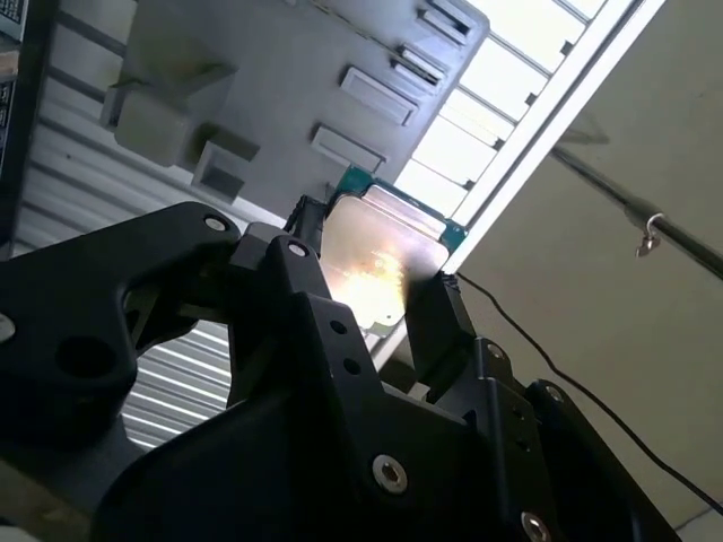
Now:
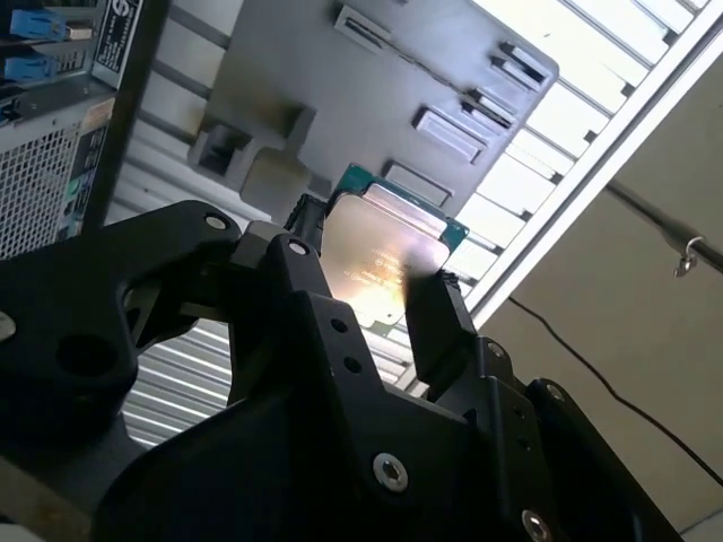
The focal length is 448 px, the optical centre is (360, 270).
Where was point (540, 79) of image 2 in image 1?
[465, 31]
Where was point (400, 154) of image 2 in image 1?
[329, 117]
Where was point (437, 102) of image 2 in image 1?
[362, 59]
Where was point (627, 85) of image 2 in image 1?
[566, 43]
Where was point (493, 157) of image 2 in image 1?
[427, 120]
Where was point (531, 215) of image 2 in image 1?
[473, 184]
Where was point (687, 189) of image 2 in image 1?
[672, 179]
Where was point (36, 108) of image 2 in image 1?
out of view
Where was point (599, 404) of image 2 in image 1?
[586, 400]
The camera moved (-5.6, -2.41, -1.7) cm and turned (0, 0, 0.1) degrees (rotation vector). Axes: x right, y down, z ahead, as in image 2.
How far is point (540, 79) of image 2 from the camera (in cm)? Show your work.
Match in image 1: (465, 31)
Lens distortion: small
With the camera's turn undone = (465, 31) rotated by (0, 0, -0.1) degrees = (465, 31)
Parallax in x = 465 - 540 = -75 px
Pixels from centre = 465 - 360 = 105 px
Depth = (focal length · move right - pixels from centre · move ahead) / parallax = (448 · (-5.6) - 105 · (-1.7)) / (-75) = (-2508.8 - (-178.5)) / (-75) = -2330.3 / (-75) = 31.1 cm
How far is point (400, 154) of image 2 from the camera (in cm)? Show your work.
Match in image 1: (329, 117)
Lens distortion: small
With the camera's turn undone = (329, 117) rotated by (0, 0, -0.1) degrees = (329, 117)
Parallax in x = 329 - 400 = -71 px
Pixels from centre = 329 - 360 = -31 px
Depth = (focal length · move right - pixels from centre · move ahead) / parallax = (448 · (-5.6) - (-31) · (-1.7)) / (-71) = (-2508.8 - 52.7) / (-71) = -2561.5 / (-71) = 36.1 cm
